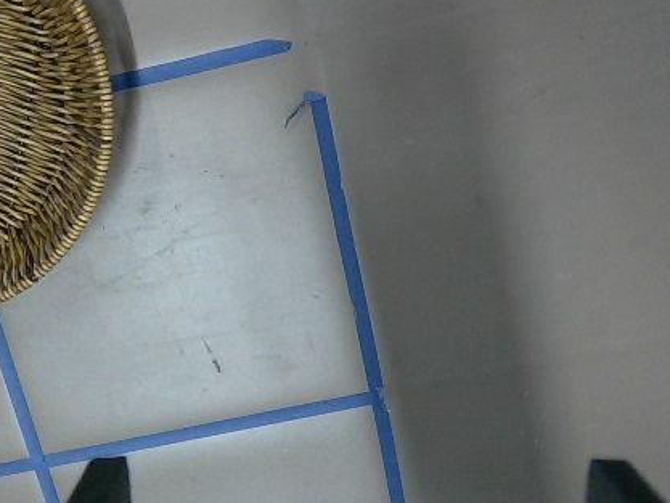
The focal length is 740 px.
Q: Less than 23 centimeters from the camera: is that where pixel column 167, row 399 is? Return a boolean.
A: false
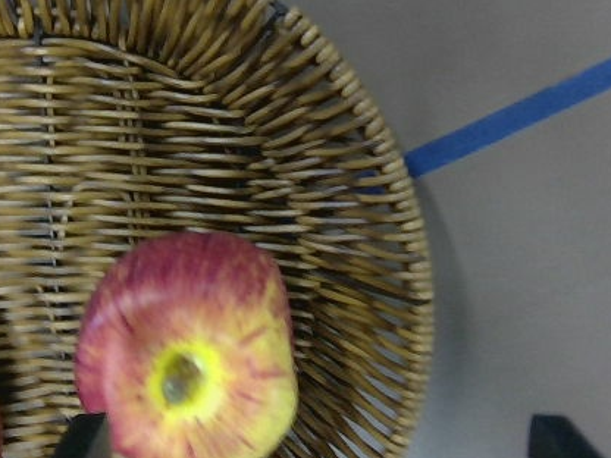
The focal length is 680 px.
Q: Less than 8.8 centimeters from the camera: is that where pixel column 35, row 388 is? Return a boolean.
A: false
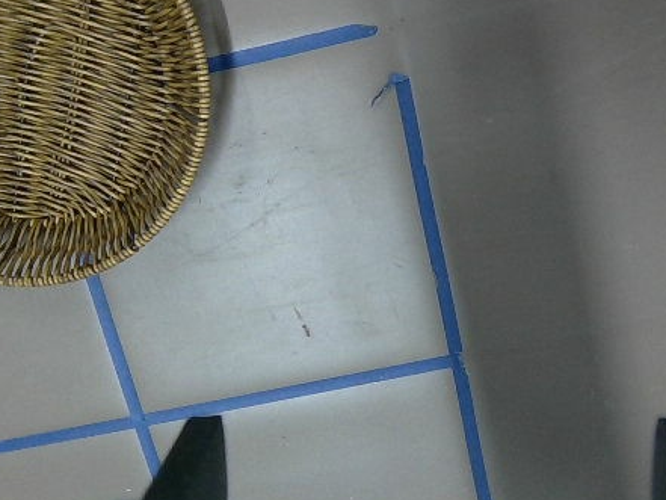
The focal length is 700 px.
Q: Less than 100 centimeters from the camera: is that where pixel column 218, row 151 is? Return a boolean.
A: true
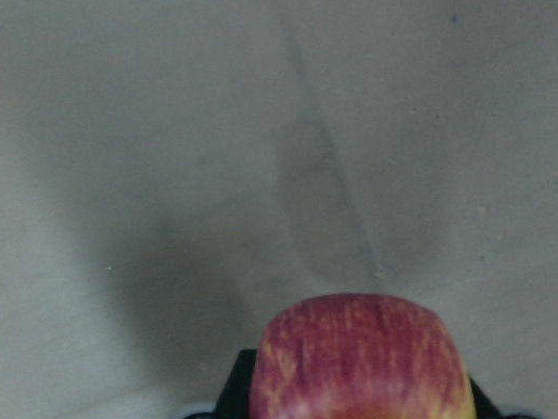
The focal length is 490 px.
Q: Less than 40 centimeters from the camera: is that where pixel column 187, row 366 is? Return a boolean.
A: true
